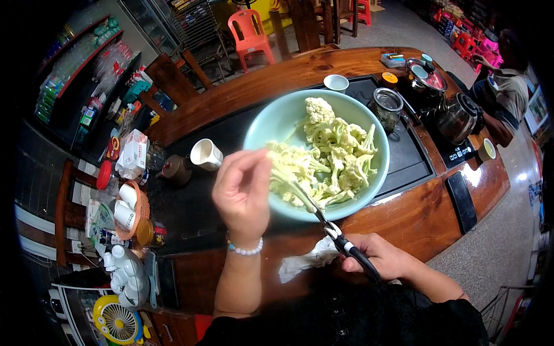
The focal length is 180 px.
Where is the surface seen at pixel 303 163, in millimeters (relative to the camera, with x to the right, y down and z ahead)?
(38, -42, 380)

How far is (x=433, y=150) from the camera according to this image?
378 mm

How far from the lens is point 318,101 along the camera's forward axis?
1.262 ft

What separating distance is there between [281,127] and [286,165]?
0.418 feet

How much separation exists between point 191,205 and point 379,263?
503 mm

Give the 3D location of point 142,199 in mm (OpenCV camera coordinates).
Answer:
(-485, 56, 456)

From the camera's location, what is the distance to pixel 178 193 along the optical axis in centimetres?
50.5

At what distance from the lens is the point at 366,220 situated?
35.9 centimetres

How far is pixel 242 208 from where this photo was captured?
20.9 centimetres

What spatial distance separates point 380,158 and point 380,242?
18.5 cm

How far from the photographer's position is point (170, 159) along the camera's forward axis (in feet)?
1.458

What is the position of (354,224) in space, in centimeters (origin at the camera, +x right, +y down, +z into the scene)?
(15.0, 9.0, 36.2)

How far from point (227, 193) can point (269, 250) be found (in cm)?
22.5

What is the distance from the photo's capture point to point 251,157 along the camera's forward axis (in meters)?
0.213

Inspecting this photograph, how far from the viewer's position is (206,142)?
18.67 inches

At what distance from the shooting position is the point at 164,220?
1.599 ft

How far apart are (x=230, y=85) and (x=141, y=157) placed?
0.420 m

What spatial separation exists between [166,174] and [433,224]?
2.442 ft
